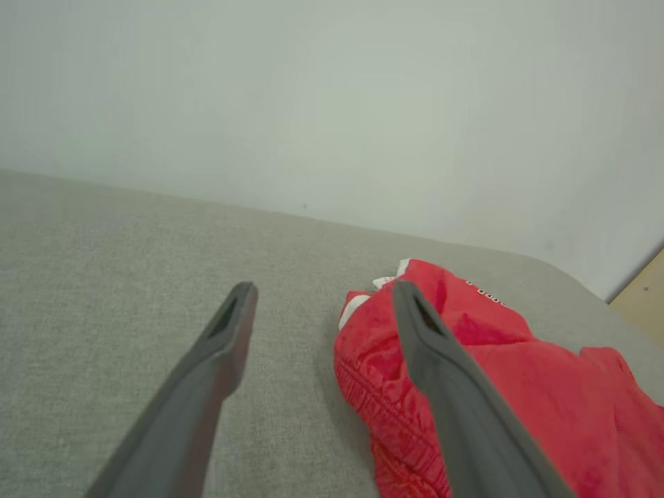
Find the depth of the spot at pixel (59,236).
A) 229 mm
B) 121 mm
C) 34 mm
D) 64 mm

A)

How far from the spot at pixel (292,271) is the spot at pixel (416,185)?
A) 876 mm
B) 1474 mm
C) 521 mm

C)

Estimate the real-world distance between the spot at pixel (59,236) and the spot at pixel (43,79).
A) 372 mm
B) 705 mm

A)

